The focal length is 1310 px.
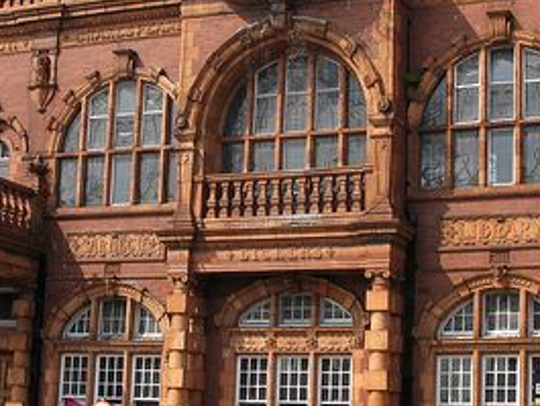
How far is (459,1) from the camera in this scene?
25.6 meters

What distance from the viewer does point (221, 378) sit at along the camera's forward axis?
26185 millimetres

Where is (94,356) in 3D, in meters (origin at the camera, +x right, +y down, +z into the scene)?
(-3.68, 3.21, 27.85)

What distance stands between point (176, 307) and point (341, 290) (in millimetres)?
3249

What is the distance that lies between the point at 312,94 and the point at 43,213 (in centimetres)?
670

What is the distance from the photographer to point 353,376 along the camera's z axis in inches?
983

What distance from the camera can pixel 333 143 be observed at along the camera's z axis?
26.1m

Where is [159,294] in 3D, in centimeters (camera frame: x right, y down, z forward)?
(-226, 188, 2716)

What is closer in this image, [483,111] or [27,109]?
[483,111]

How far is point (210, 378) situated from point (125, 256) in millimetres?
3343

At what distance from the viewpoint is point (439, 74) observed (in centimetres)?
2559

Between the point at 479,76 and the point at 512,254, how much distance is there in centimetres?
358

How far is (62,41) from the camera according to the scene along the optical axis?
29451 millimetres

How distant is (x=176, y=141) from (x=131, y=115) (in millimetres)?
1904

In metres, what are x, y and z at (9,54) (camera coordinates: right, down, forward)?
(-5.93, -3.39, 30.07)

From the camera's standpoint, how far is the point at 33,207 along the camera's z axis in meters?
28.5

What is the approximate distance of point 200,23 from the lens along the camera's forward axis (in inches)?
1067

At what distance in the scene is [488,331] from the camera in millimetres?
24394

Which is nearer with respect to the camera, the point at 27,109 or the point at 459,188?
the point at 459,188

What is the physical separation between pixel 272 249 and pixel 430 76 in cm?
461
